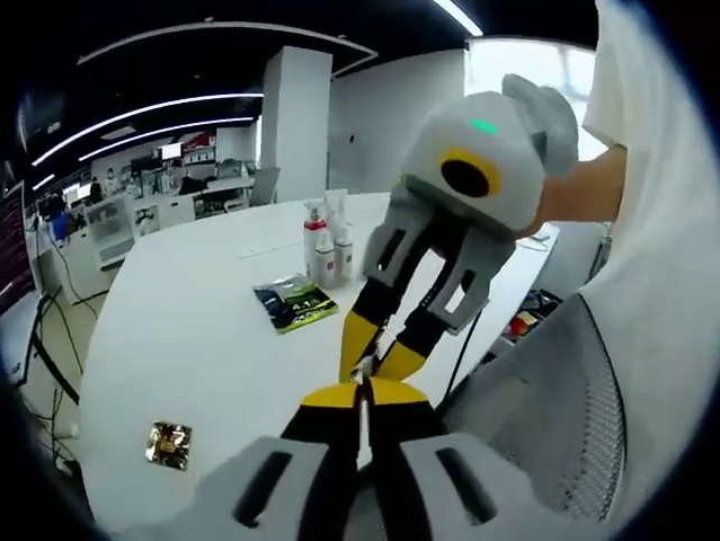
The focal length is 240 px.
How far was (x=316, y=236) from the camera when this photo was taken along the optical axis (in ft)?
1.425

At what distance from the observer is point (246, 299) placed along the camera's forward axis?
0.424 meters

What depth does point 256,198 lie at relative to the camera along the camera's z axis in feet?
6.955

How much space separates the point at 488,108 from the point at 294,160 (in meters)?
3.078

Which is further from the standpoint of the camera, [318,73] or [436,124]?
[318,73]

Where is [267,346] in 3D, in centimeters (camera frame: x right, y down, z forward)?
(-13.8, 11.3, 32.3)

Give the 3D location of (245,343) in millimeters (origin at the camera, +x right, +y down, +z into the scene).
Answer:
(-177, 111, 323)

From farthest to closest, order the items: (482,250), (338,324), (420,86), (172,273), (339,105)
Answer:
(339,105)
(420,86)
(172,273)
(338,324)
(482,250)

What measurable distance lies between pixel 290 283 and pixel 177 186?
120.84 inches

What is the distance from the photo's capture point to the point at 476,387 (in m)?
0.260

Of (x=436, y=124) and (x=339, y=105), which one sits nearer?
(x=436, y=124)

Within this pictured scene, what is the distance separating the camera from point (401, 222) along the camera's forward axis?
0.133 meters

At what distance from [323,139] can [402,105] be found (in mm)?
1141

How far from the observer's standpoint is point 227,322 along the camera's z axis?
1.173 feet

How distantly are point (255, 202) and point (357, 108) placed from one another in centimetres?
221.7

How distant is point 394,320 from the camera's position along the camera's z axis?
0.393 metres

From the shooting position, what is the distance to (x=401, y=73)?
7.609 ft

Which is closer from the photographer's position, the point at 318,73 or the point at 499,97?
the point at 499,97

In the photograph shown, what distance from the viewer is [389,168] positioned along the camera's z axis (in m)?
2.946

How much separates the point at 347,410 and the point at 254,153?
6.550 metres

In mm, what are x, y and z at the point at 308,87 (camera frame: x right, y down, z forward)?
(-671, -2331, 2316)

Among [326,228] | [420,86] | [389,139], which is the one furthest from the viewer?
[389,139]

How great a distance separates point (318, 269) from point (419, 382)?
10.92 inches
